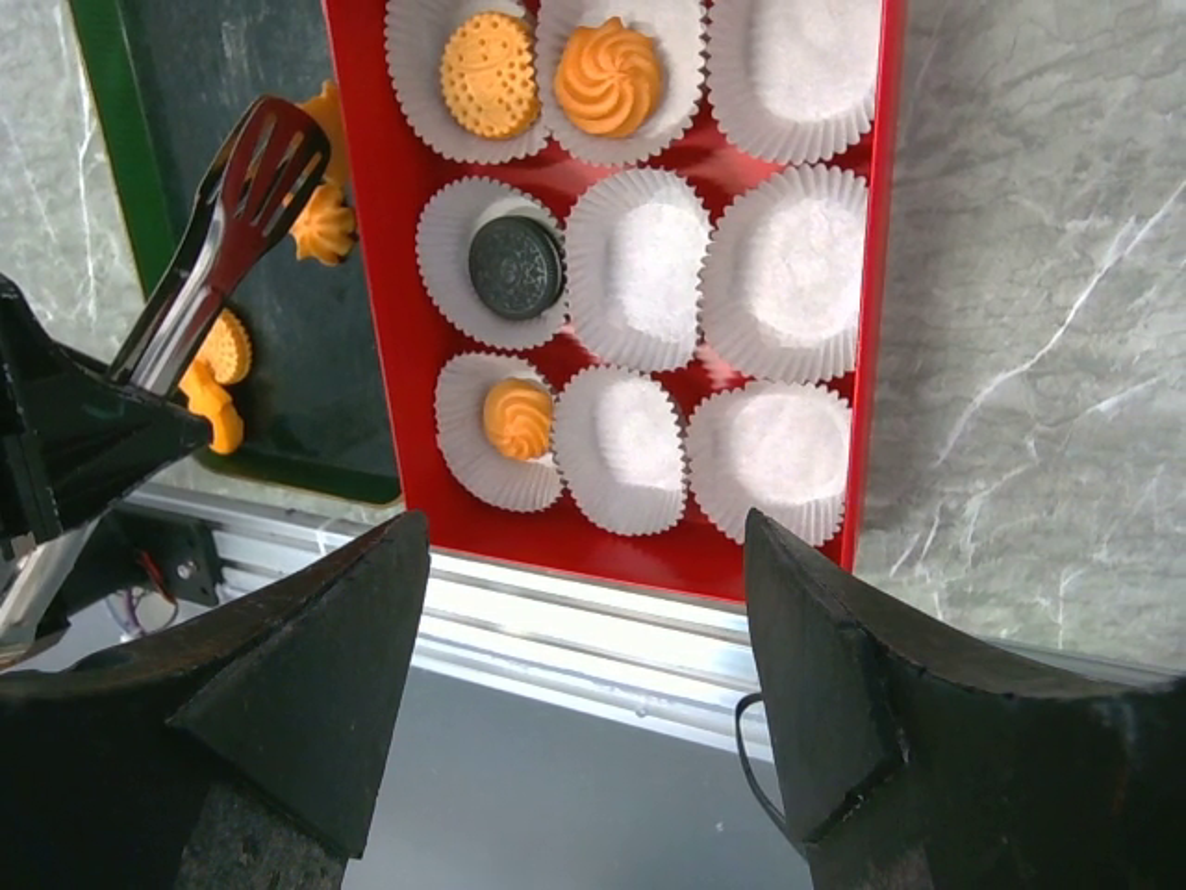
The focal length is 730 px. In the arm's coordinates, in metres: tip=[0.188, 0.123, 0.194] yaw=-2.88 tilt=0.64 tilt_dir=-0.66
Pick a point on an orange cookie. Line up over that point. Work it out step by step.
Orange cookie: pixel (488, 69)
Where the gripper would land: (772, 340)
Error right in the picture ≈ -0.124 m
Error up in the picture ≈ 0.104 m
Picture right, in the arm's axes = (cos(yaw), sin(yaw)) = (cos(-2.88), sin(-2.88)) = (-0.966, -0.259)
Picture up, in the arm's axes = (-sin(yaw), cos(yaw)) = (0.259, -0.966)
Move = error right × picture right + error up × picture up = -0.124 × (-0.966, -0.259) + 0.104 × (0.259, -0.966) = (0.147, -0.068) m
Target = tip + move = (0.188, 0.123) + (0.147, -0.068) = (0.335, 0.055) m
Length of the move = √(0.147² + (-0.068)²) = 0.162 m
Already lined up (within 0.02 m)? 0.162 ≥ 0.02, so no
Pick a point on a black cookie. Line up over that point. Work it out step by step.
Black cookie: pixel (516, 269)
Where the gripper would land: (772, 340)
Error right in the picture ≈ -0.115 m
Error up in the picture ≈ 0.023 m
Picture right, in the arm's axes = (cos(yaw), sin(yaw)) = (cos(-2.88), sin(-2.88)) = (-0.966, -0.259)
Picture up, in the arm's axes = (-sin(yaw), cos(yaw)) = (0.259, -0.966)
Move = error right × picture right + error up × picture up = -0.115 × (-0.966, -0.259) + 0.023 × (0.259, -0.966) = (0.117, 0.008) m
Target = tip + move = (0.188, 0.123) + (0.117, 0.008) = (0.305, 0.131) m
Length of the move = √(0.117² + 0.008²) = 0.117 m
Already lined up (within 0.02 m)? 0.117 ≥ 0.02, so no
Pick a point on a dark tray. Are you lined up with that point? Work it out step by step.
Dark tray: pixel (178, 65)
Where the gripper would land: (772, 340)
Error right in the picture ≈ -0.323 m
Error up in the picture ≈ 0.115 m
Picture right, in the arm's axes = (cos(yaw), sin(yaw)) = (cos(-2.88), sin(-2.88)) = (-0.966, -0.259)
Picture up, in the arm's axes = (-sin(yaw), cos(yaw)) = (0.259, -0.966)
Move = error right × picture right + error up × picture up = -0.323 × (-0.966, -0.259) + 0.115 × (0.259, -0.966) = (0.342, -0.027) m
Target = tip + move = (0.188, 0.123) + (0.342, -0.027) = (0.530, 0.096) m
Length of the move = √(0.342² + (-0.027)²) = 0.343 m
Lined up (within 0.02 m)? 0.343 ≥ 0.02, so no
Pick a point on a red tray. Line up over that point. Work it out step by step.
Red tray: pixel (401, 175)
Where the gripper would land: (772, 340)
Error right in the picture ≈ -0.159 m
Error up in the picture ≈ 0.063 m
Picture right, in the arm's axes = (cos(yaw), sin(yaw)) = (cos(-2.88), sin(-2.88)) = (-0.966, -0.259)
Picture up, in the arm's axes = (-sin(yaw), cos(yaw)) = (0.259, -0.966)
Move = error right × picture right + error up × picture up = -0.159 × (-0.966, -0.259) + 0.063 × (0.259, -0.966) = (0.170, -0.020) m
Target = tip + move = (0.188, 0.123) + (0.170, -0.020) = (0.358, 0.103) m
Length of the move = √(0.170² + (-0.020)²) = 0.171 m
Already lined up (within 0.02 m)? 0.171 ≥ 0.02, so no
